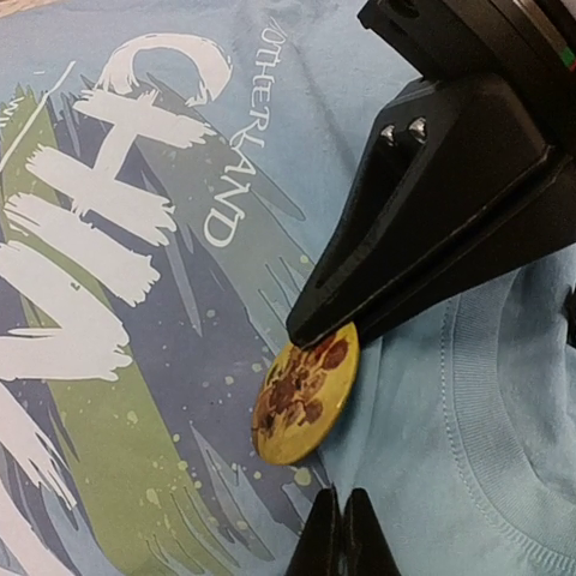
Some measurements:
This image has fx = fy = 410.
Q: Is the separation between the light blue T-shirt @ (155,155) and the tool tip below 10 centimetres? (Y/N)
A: N
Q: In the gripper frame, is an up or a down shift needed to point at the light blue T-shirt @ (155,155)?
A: up
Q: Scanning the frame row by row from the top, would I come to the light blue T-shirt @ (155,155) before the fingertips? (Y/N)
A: Y
